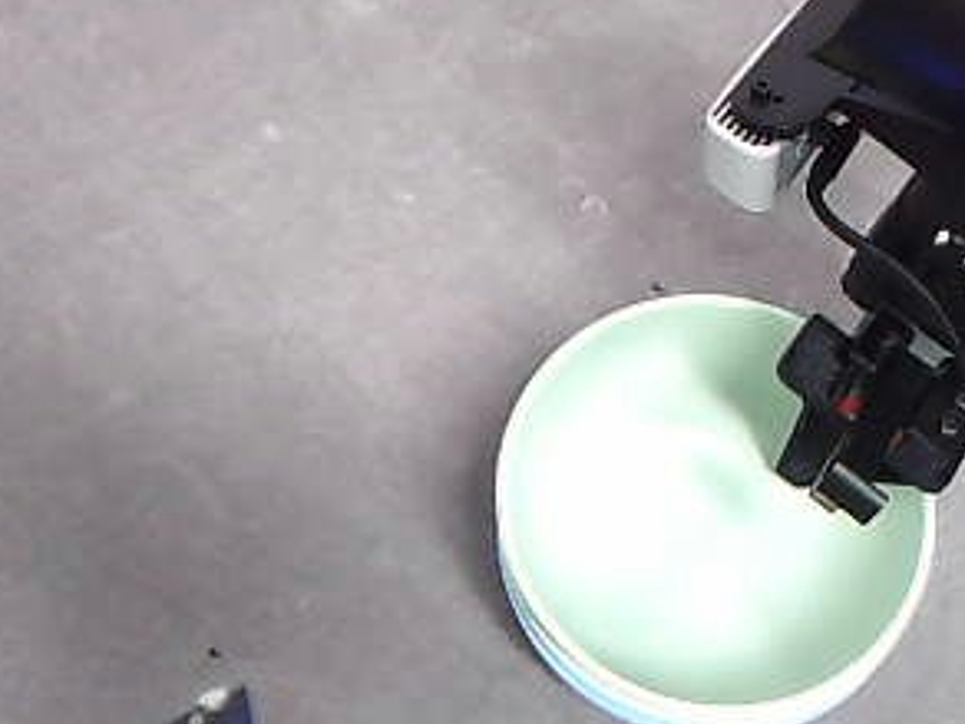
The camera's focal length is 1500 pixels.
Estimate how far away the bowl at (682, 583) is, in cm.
50.0
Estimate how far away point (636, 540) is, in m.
0.517
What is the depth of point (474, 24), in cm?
64.8
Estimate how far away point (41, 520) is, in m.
0.526
